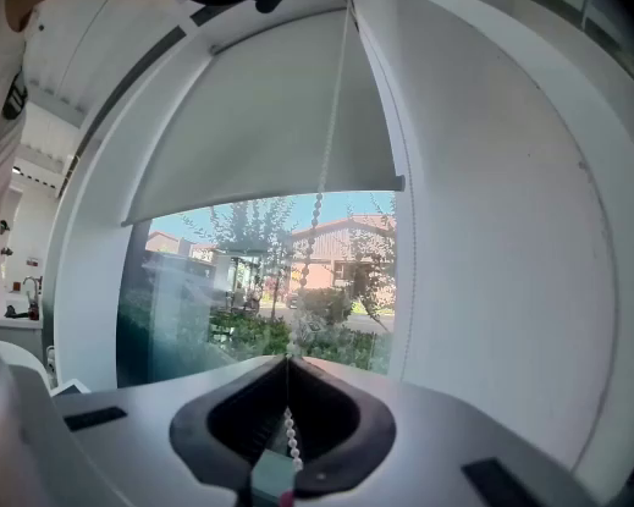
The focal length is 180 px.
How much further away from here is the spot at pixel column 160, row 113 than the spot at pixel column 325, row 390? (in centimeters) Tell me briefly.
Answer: By about 39.8 centimetres.
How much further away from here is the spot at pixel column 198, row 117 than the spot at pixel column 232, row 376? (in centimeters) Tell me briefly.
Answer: By about 36.5 centimetres.
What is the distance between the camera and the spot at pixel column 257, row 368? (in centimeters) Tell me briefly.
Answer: 8.1 centimetres from the camera.
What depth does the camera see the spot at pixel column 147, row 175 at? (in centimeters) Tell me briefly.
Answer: It's about 42.4 centimetres away.
